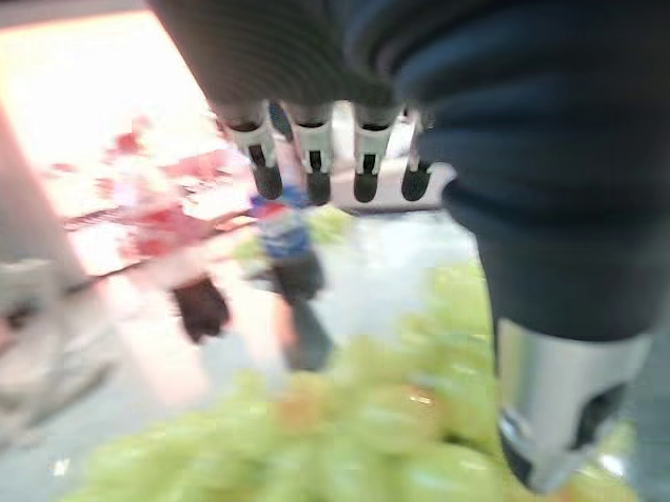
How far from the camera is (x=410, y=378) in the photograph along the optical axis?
13.5 centimetres

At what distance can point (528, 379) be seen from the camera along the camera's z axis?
63 mm

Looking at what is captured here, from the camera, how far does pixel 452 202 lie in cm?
6.5

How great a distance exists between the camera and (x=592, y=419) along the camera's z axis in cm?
6.3

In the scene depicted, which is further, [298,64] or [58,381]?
[58,381]

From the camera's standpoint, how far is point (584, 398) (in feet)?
0.197

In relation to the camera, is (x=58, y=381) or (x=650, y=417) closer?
(x=650, y=417)

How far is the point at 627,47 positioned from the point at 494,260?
0.033 metres

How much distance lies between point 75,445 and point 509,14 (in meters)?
0.337

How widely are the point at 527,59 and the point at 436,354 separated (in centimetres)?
11.9

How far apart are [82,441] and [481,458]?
11.12 inches

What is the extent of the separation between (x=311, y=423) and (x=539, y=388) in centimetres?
9.4

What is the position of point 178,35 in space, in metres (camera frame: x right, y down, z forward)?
(-0.033, -0.045, 0.073)

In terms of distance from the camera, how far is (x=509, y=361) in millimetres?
66

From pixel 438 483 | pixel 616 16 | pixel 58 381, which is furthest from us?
pixel 58 381

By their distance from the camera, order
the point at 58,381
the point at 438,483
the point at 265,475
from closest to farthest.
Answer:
the point at 438,483, the point at 265,475, the point at 58,381

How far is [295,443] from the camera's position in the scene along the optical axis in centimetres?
12.8

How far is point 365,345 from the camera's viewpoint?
15.1cm

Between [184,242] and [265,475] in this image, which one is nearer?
[265,475]

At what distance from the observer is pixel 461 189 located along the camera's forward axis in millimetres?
63

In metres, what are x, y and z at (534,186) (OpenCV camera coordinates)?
(0.031, -0.010, 0.052)

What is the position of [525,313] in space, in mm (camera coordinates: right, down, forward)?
(34, 11, 58)

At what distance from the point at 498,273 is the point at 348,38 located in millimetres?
51
